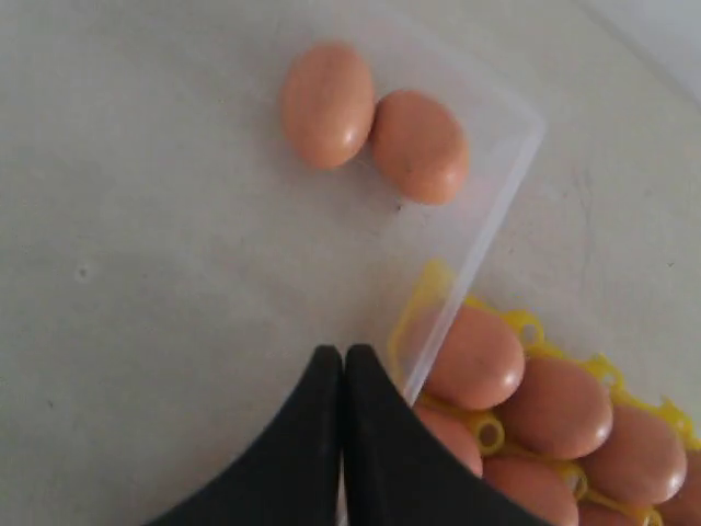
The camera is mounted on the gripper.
point (638, 439) range from camera - 22.9 centimeters
distance camera to point (268, 253) - 24.9 centimeters
point (414, 300) ↔ point (415, 209) distance - 4.7 centimeters
sensor-to-point (241, 333) distance - 24.1 centimeters
point (415, 209) depth (from camera) - 27.7 centimeters
deeper of point (414, 300) and point (529, 369) - Point (414, 300)
